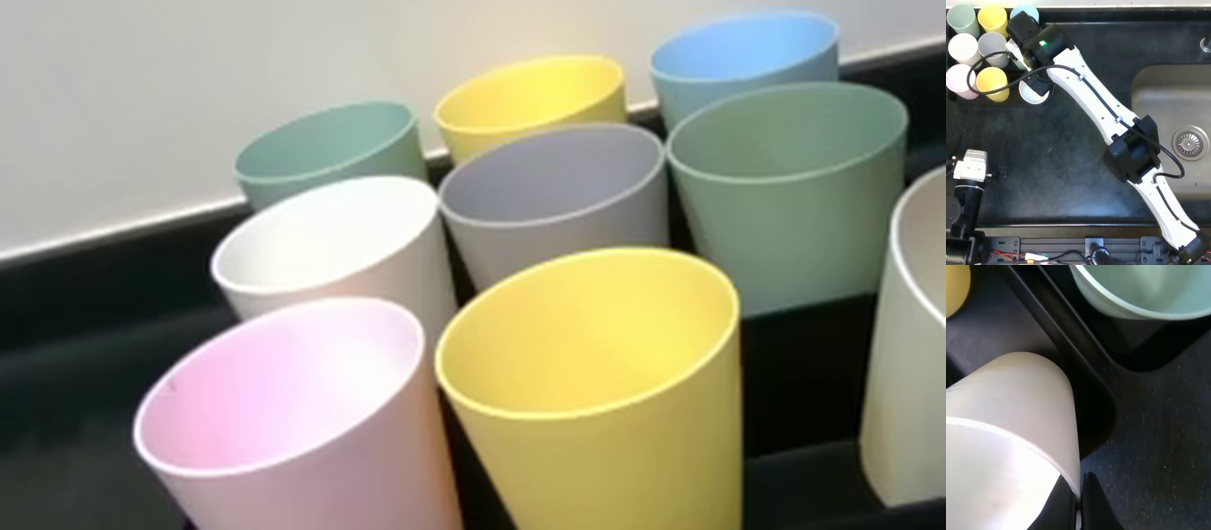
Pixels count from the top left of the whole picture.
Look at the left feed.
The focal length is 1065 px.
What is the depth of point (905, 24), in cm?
50.0
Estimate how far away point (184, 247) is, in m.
0.517
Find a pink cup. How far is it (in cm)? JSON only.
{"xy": [306, 472], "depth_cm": 24.8}
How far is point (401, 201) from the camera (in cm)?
37.2
